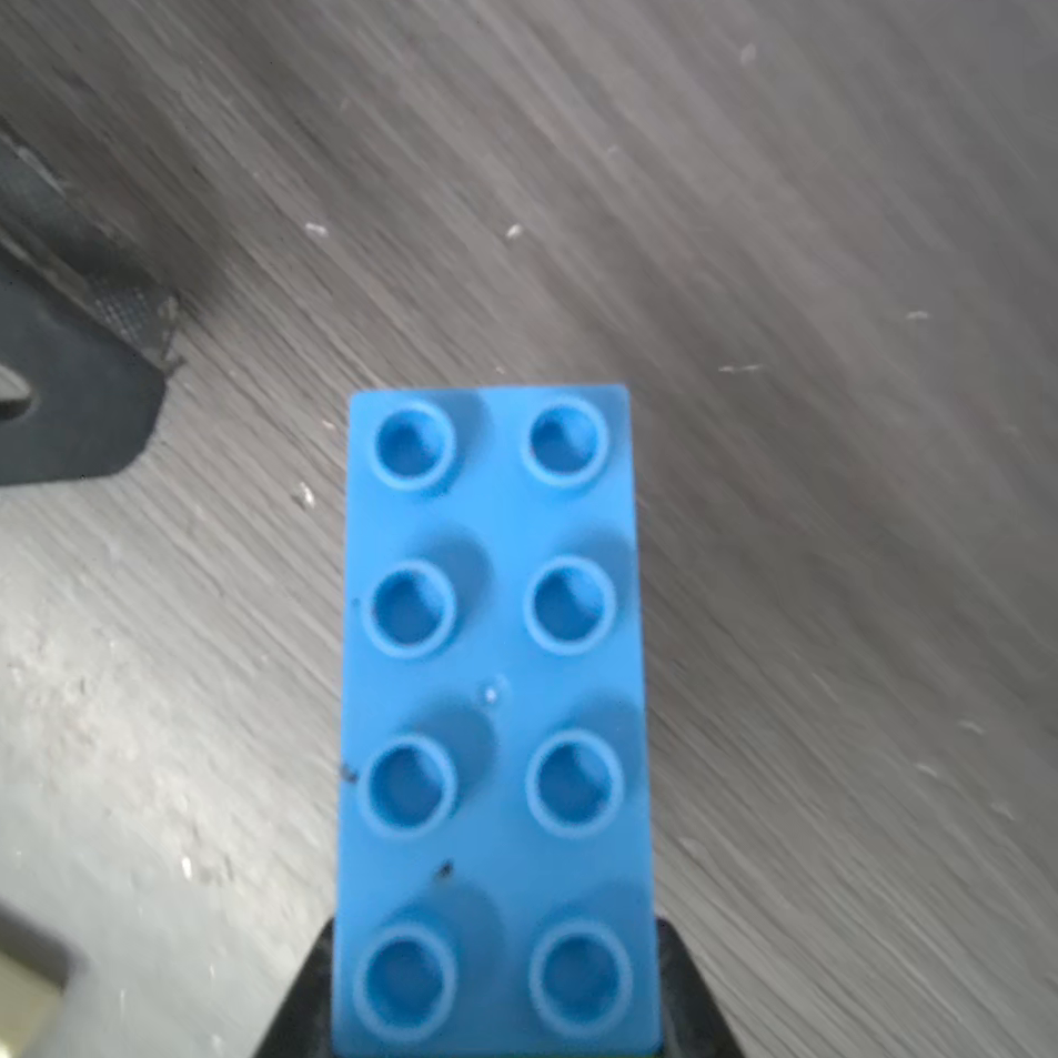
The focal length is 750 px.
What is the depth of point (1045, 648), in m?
0.18
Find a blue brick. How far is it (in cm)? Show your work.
Location: (492, 922)
Endpoints: (342, 728), (644, 721)
Apparent size = √((644 - 342)² + (728 - 721)²) = 302 px
Real size ≈ 3.1 cm
Depth = focal length · real size / apparent size = 750 · 3.1 / 302 = 7.7 cm
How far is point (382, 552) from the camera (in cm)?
8.2
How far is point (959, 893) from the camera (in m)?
0.18
